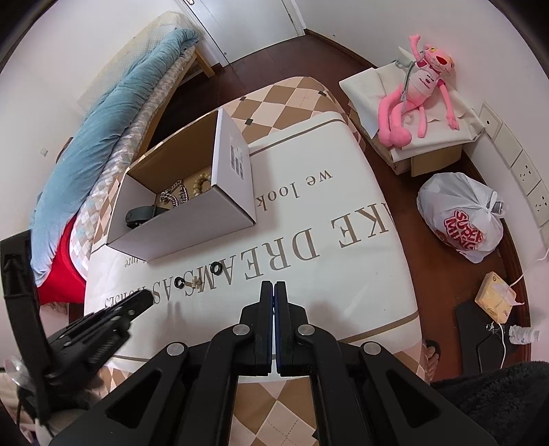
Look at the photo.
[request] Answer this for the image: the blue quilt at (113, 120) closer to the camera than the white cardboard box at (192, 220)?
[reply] no
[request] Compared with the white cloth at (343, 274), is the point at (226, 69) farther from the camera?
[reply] yes
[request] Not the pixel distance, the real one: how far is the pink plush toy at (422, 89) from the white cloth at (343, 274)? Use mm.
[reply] 656 mm
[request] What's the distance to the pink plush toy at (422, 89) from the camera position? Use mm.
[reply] 402 mm
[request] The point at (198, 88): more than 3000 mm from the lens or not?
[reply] no
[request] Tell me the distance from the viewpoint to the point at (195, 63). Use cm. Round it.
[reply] 157 cm
